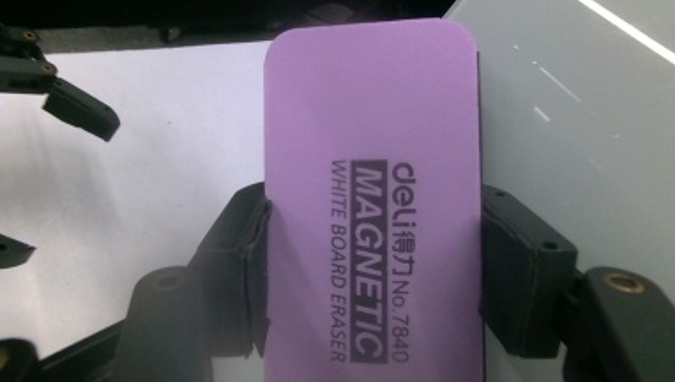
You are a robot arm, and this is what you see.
> How far is the purple whiteboard eraser at (370, 195) from where the picture was taken?
A. 3.4 inches B. 6.4 inches
A
> Need to know the nearer one: pixel (303, 94) or pixel (7, 227).
A. pixel (7, 227) B. pixel (303, 94)
B
> distance camera pixel (423, 297)
A. 3.4 inches B. 2.3 inches
A
> What's the length of the vector from pixel (430, 374) to the purple whiteboard eraser at (370, 195)?
A. 2.4 inches B. 1.1 inches C. 1.6 inches
C
> Could you check if pixel (442, 211) is closer to the camera than 6 inches?
A. No B. Yes
B
> I want to know how far pixel (511, 250) is from pixel (442, 211).
0.6 inches
> What's the range from the camera to pixel (430, 374)?
A. 6.7 inches B. 1.7 inches C. 3.4 inches
C
